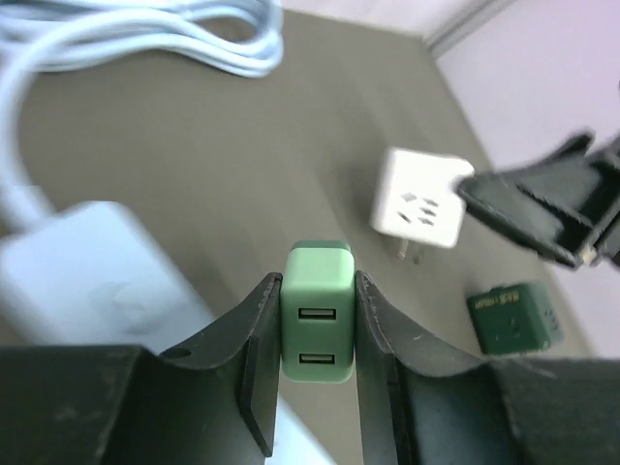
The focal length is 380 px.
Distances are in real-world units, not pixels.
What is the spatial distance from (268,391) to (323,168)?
214 mm

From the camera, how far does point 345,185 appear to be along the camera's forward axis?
298 mm

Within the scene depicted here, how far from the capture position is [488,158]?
59.2 cm

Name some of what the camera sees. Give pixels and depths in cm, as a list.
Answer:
- socket (418, 207): 25.2 cm
- light green USB plug (317, 314): 12.7 cm

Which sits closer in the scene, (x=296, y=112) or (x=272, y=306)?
(x=272, y=306)

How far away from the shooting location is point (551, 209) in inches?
9.16

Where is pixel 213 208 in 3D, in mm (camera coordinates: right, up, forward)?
(-55, 13, 205)

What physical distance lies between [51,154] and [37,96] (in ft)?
0.09

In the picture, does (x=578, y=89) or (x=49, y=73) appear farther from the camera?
(x=578, y=89)

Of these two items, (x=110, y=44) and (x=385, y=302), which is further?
(x=110, y=44)

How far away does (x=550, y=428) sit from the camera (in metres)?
0.03

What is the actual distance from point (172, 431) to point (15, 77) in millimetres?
171

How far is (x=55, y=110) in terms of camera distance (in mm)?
166

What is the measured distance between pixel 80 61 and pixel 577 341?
0.68 m

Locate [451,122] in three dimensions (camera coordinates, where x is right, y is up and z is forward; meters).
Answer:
(0.195, 0.157, 0.537)

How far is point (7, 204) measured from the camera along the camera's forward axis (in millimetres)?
141

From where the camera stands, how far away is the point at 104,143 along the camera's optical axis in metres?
0.18

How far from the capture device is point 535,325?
315 millimetres
